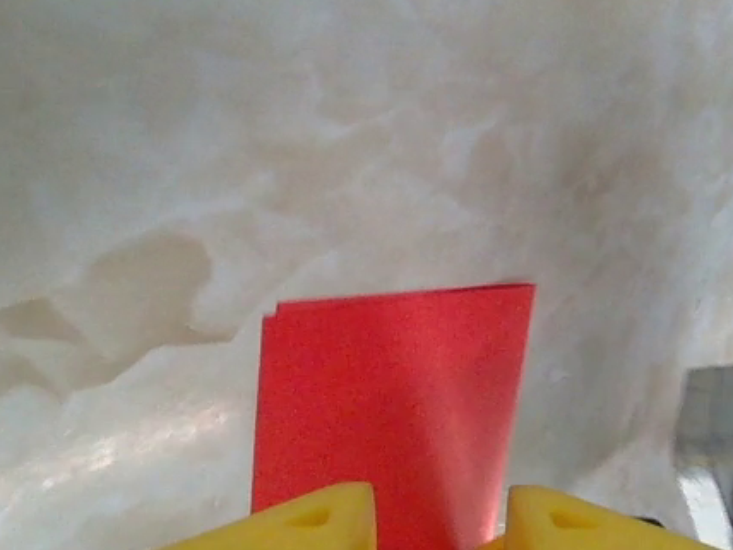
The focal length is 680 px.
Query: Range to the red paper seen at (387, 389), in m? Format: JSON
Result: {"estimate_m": 0.188}
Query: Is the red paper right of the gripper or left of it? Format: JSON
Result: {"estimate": "left"}
